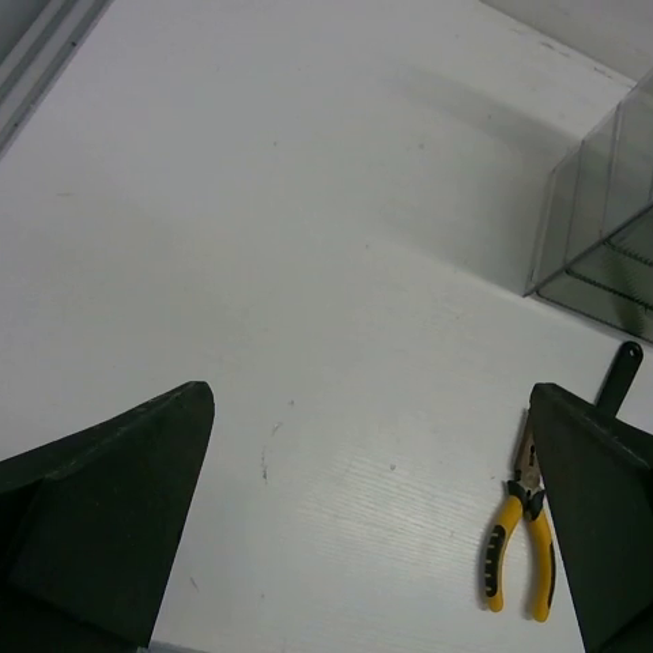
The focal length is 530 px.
To bring the tool in line with the pliers at (x=525, y=493), nudge it right.
The pliers at (x=525, y=493) is at a depth of 42 centimetres.
